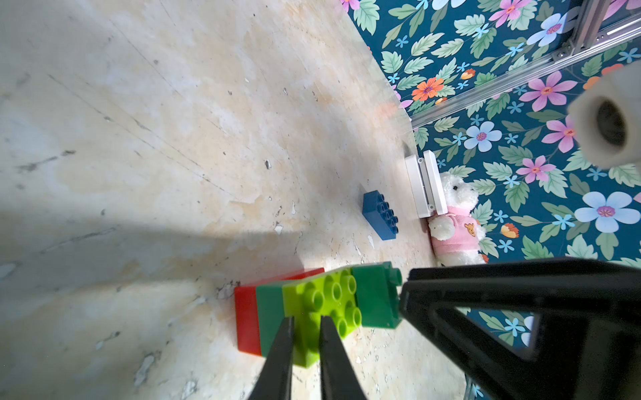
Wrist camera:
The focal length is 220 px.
What left-right shift would put the TCP in line with the blue brick at pixel 377,211? Answer in a sentence.
=> Measured left/right from the fingertips, the blue brick at pixel 377,211 sits 8 centimeters to the right.
Forward distance along the gripper's axis, fingertips to the blue brick at pixel 377,211? Answer in a sentence.
=> Counting only the direction the gripper points, the blue brick at pixel 377,211 is ahead of the jaw tips by 16 centimeters.
my fingertips and the lime-green studded plastic brick at pixel 321,295, less than 3 centimeters apart? Write 1 for yes and 0 for no.
=> 1
